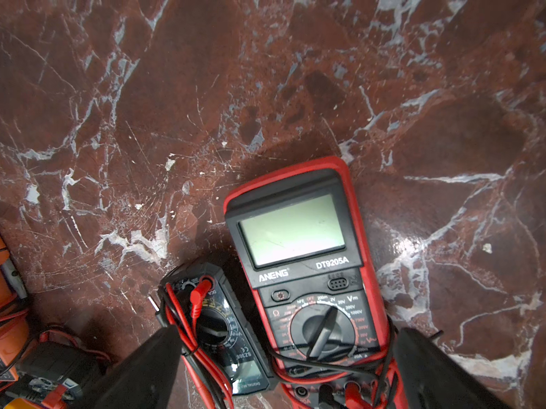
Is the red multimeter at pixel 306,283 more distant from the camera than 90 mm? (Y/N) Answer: Y
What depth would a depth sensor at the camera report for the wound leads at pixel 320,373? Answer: Maybe 160 mm.
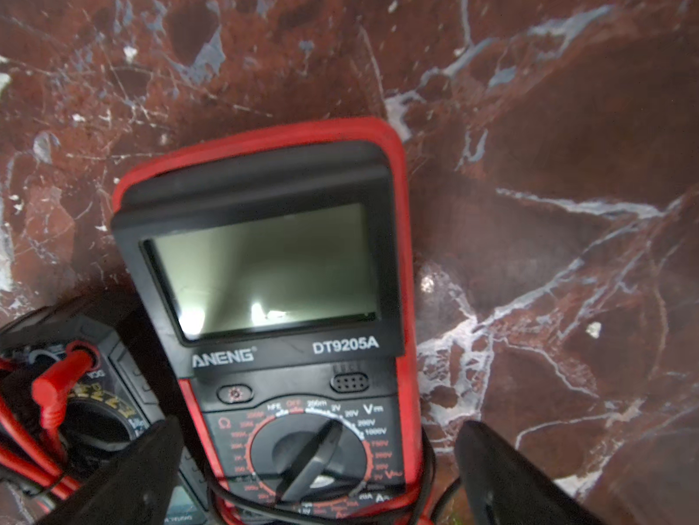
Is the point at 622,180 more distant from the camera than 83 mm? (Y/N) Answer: Y
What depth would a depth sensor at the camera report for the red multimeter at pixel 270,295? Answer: Maybe 87 mm.
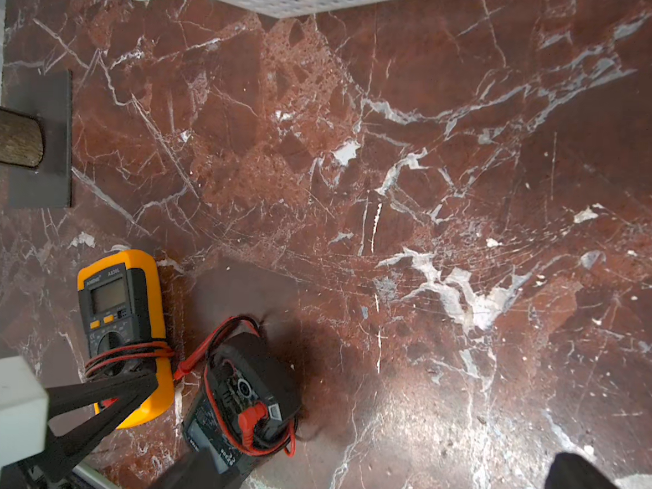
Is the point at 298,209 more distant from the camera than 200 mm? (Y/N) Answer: Y
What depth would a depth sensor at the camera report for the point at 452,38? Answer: Maybe 229 mm.
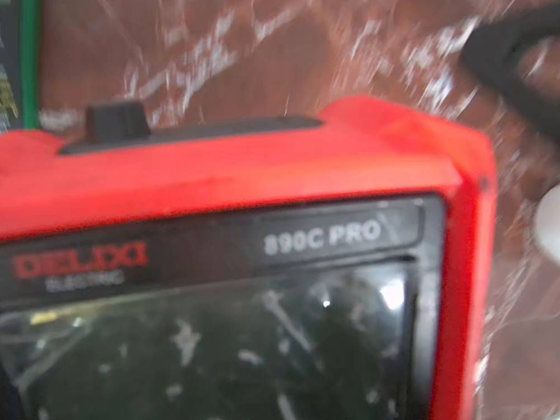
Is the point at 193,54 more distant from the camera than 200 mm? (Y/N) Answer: Y
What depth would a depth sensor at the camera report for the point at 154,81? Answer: Maybe 249 mm.
